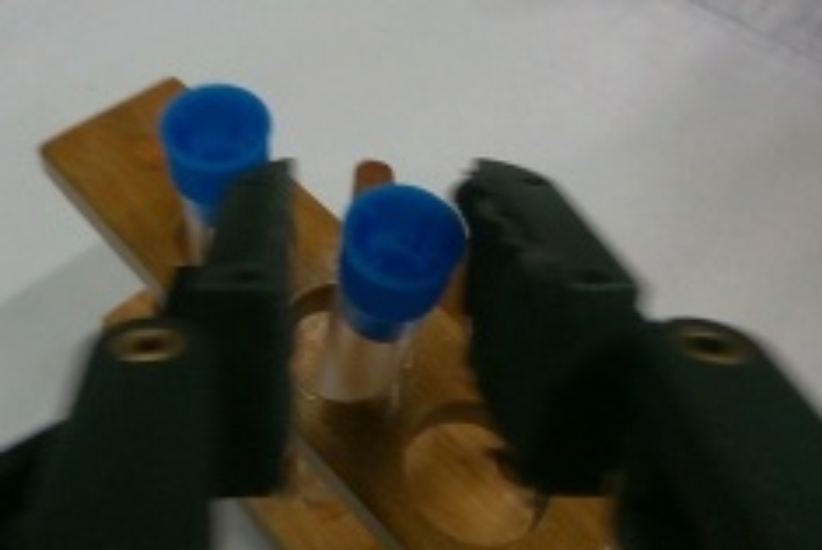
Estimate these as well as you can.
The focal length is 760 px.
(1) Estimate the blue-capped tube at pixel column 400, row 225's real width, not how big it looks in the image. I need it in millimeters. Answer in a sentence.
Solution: Edge to edge, the blue-capped tube at pixel column 400, row 225 spans 11 millimeters.
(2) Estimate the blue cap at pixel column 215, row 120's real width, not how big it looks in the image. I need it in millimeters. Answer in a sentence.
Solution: Edge to edge, the blue cap at pixel column 215, row 120 spans 15 millimeters.
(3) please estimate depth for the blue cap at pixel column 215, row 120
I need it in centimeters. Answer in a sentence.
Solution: Looking through the camera, the blue cap at pixel column 215, row 120 is about 10.3 centimeters away.
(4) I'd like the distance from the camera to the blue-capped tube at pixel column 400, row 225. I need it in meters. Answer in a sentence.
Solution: The blue-capped tube at pixel column 400, row 225 is at a depth of 0.091 meters.
